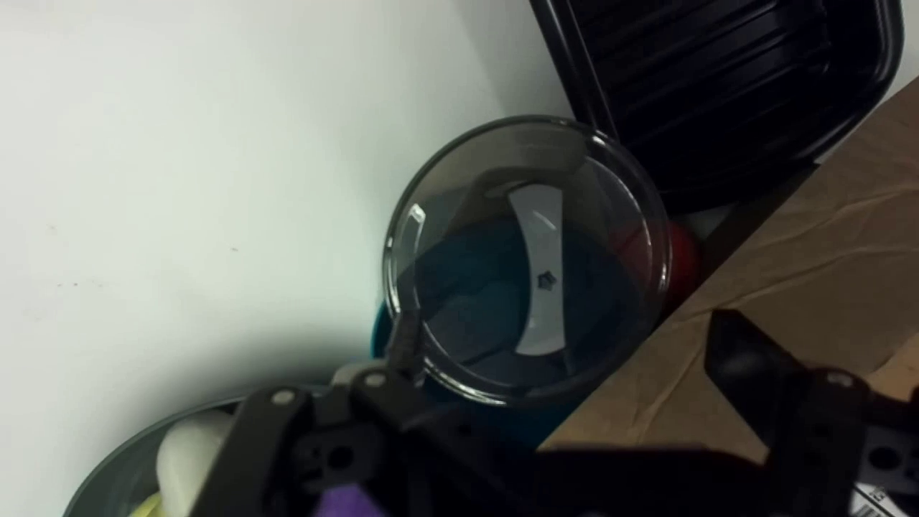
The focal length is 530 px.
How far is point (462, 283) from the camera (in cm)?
19.2
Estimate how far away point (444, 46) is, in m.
0.25
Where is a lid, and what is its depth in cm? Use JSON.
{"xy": [528, 250], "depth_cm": 18.9}
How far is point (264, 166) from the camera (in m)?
0.25
